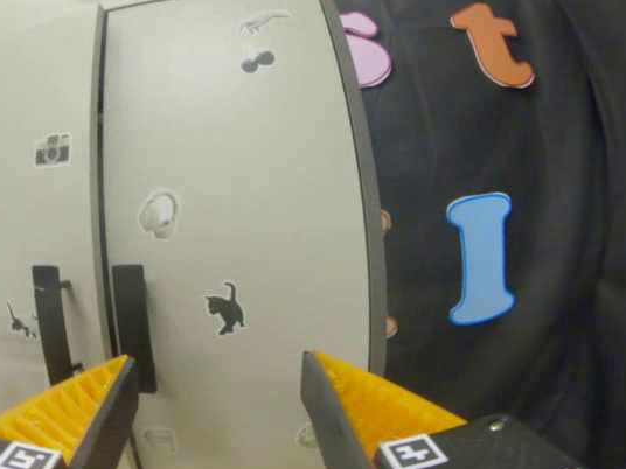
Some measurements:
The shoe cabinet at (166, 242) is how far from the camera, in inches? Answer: about 13.2 in
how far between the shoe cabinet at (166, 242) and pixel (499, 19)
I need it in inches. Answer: about 36.7 in
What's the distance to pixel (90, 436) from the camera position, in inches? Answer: about 3.2 in
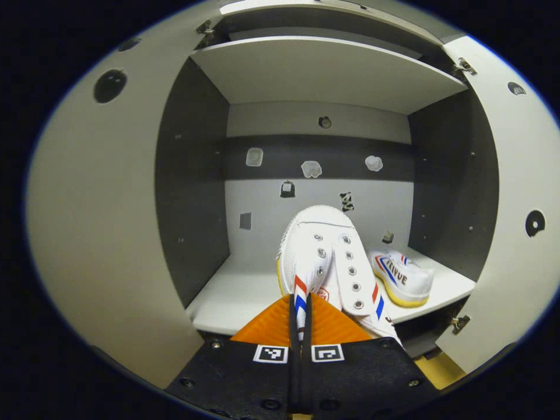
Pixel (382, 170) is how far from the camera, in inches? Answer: about 11.4 in
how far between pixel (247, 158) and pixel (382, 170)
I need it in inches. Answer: about 9.4 in
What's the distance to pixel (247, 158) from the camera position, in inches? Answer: about 11.8 in
